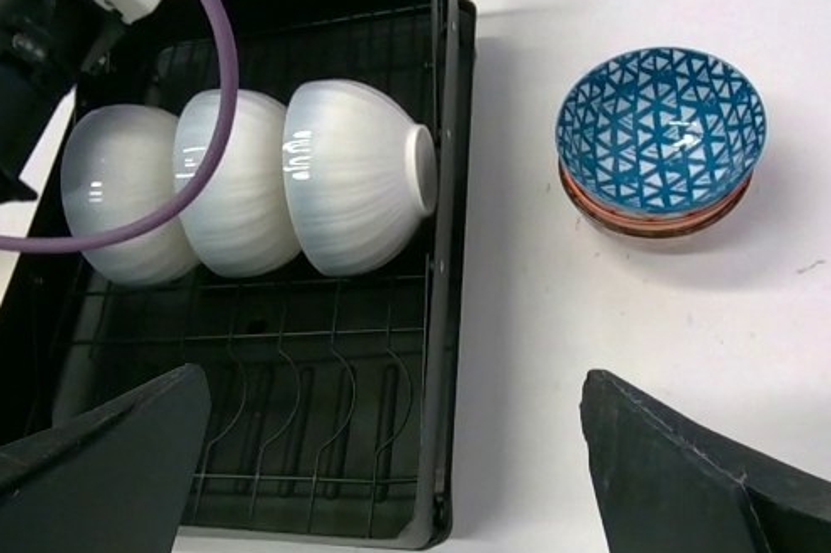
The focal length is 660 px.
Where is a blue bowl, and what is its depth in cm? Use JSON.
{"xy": [660, 126], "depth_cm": 43.8}
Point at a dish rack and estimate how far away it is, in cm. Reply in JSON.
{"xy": [327, 447], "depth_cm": 41.9}
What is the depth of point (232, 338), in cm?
46.8
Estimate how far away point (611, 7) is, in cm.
54.8
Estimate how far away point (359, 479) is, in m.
0.398
